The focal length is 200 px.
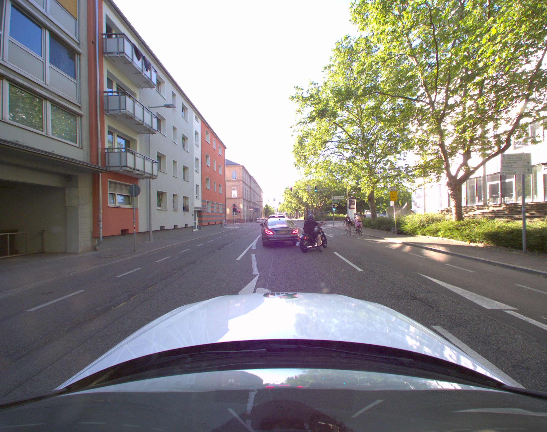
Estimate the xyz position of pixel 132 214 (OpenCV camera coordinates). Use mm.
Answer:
(-8348, 1, 11806)

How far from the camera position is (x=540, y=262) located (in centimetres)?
598

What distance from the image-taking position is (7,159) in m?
6.54

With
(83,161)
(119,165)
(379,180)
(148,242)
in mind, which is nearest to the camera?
(83,161)

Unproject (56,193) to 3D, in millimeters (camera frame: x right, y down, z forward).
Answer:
(-9793, -944, 9063)

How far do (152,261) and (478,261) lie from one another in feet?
37.7

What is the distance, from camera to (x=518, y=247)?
7.66 metres

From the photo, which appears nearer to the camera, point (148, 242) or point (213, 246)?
point (213, 246)

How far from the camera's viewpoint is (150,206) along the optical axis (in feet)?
42.9

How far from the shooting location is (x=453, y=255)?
26.1 ft

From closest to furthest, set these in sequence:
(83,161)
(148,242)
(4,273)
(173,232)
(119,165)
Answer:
(4,273) → (83,161) → (119,165) → (148,242) → (173,232)

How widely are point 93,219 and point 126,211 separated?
6.06ft

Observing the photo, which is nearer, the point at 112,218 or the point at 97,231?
the point at 97,231

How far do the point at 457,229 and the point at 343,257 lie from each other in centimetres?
721

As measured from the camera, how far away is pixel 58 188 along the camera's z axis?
9.07 meters

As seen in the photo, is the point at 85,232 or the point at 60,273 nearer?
the point at 60,273

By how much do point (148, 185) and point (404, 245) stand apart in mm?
15524

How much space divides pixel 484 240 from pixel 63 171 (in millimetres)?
17873

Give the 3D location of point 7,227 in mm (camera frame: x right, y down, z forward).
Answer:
(-12024, 544, 9105)

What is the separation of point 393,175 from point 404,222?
764 cm

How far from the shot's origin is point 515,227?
8091 mm

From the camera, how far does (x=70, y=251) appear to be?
8.87 m

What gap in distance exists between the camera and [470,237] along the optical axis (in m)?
9.56
